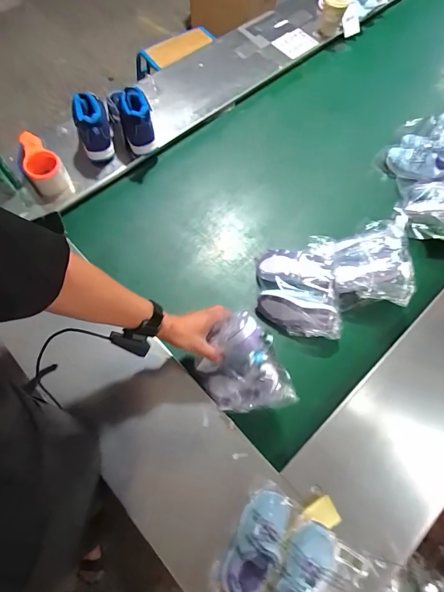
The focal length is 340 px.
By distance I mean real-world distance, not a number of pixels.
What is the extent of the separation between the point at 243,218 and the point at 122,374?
500 millimetres

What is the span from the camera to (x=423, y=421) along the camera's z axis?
78.8cm

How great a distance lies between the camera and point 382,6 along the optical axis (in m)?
1.240

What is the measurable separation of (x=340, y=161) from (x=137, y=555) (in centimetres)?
141.0

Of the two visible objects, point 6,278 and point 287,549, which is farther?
point 287,549

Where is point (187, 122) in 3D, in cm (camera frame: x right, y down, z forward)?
(-10.0, -50.8, 99.5)

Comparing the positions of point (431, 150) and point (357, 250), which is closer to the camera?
point (357, 250)

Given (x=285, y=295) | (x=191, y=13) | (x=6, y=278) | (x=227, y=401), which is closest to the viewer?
(x=6, y=278)

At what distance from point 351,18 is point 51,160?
1.117m

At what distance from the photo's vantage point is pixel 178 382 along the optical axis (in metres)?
0.786

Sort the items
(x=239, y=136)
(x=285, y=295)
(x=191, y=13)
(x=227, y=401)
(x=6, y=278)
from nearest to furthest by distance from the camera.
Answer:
(x=6, y=278), (x=227, y=401), (x=285, y=295), (x=239, y=136), (x=191, y=13)

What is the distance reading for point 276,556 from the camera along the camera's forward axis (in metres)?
0.531

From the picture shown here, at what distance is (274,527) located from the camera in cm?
56.2

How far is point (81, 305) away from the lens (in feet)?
1.622

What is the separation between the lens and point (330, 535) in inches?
22.60

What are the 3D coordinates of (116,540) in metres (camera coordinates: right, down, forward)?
(-0.352, 0.817, 1.137)

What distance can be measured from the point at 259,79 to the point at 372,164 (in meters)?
0.459

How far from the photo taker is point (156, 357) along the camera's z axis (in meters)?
0.719

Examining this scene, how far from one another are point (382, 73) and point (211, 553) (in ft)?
4.772

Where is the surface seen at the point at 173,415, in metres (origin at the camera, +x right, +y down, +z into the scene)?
(-0.096, 0.238, 0.675)

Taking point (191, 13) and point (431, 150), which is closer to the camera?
point (431, 150)

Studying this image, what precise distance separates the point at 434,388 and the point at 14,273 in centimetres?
93.3

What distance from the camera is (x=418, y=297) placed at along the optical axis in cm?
81.5
